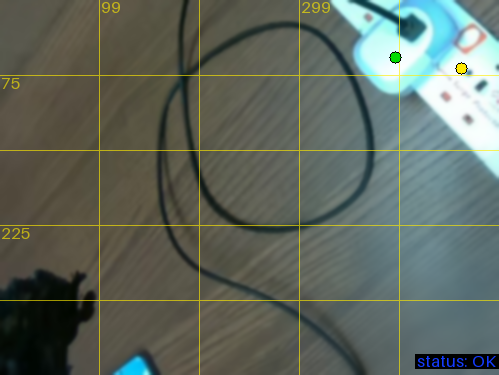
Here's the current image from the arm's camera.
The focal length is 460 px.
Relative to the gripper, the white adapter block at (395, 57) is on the right.
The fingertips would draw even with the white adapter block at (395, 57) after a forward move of 9.3 inches.
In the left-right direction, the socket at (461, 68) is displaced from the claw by 4.4 inches right.
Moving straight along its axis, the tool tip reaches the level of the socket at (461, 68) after 9.6 inches.
